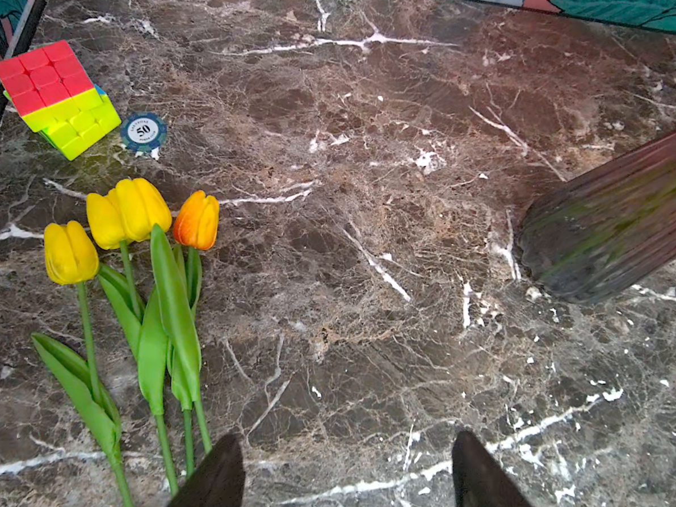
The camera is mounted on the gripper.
Should the end effector go left or right so it's aligned with the long green stem at <159, 419>?
left

How far do I need to slide sideways to line up with the colour cube at <64, 107>?
left 22.0 cm

how much sideways and how much vertical for the gripper to target the poker chip at <144, 130>
left 18.6 cm / up 0.9 cm

I'm the arm. In my wrist camera, how far is the colour cube at <64, 107> above or below where I'm pointing?
up 3.6 cm

The poker chip at <144, 130>: still ahead of the fingertips after they advance 20 cm in the direction they face?
yes

